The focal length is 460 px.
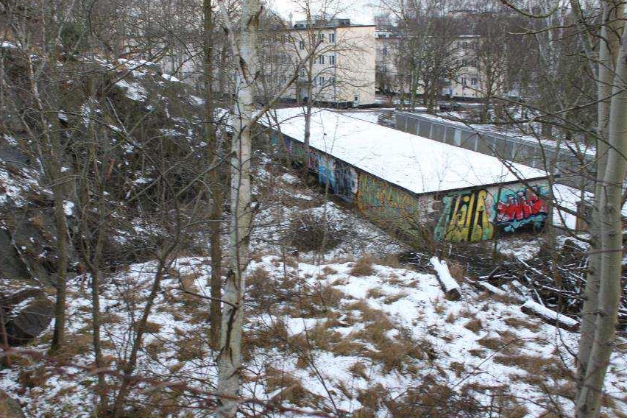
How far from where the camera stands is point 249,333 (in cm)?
664

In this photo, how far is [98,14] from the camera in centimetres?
627

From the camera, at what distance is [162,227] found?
4.79 m

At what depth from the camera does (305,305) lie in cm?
778

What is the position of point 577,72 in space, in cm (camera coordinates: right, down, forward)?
(394, -204, 703)

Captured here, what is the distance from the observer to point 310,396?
540 centimetres

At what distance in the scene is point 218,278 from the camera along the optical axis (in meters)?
5.78

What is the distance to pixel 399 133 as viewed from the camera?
841 inches

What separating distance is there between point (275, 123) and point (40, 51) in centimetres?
395

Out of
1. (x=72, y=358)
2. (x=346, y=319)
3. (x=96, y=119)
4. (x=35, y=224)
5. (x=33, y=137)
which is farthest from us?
(x=35, y=224)

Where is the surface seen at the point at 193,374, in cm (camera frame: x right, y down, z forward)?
(-148, 205, 558)

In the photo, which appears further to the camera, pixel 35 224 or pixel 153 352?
pixel 35 224

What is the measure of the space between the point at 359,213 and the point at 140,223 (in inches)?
463

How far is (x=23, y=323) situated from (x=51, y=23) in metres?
3.93

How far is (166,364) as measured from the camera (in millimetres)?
5855

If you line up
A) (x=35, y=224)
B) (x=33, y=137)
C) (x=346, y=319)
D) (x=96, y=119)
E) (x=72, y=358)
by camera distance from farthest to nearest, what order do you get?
(x=35, y=224)
(x=346, y=319)
(x=72, y=358)
(x=33, y=137)
(x=96, y=119)

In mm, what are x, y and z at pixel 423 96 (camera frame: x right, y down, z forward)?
(10212, -10515, 43174)

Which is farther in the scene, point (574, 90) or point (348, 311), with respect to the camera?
point (574, 90)

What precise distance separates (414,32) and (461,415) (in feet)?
108

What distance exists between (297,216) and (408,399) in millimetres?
8817

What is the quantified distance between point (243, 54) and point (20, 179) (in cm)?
777

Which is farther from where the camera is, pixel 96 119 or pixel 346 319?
pixel 346 319

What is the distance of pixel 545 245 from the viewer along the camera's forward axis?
795 cm
